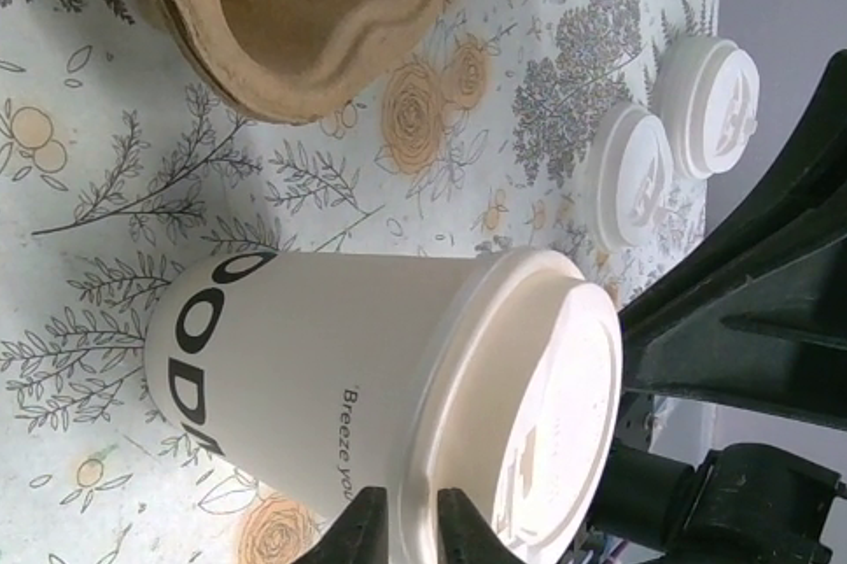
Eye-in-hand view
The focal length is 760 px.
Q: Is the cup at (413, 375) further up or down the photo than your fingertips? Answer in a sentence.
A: In the photo, the cup at (413, 375) appears further up.
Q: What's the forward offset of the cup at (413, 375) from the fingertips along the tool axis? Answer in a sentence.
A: The cup at (413, 375) lies ahead of the gripper tips, along the gripper axis, by 2.1 centimetres.
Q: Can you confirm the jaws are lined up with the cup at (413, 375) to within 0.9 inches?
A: Yes
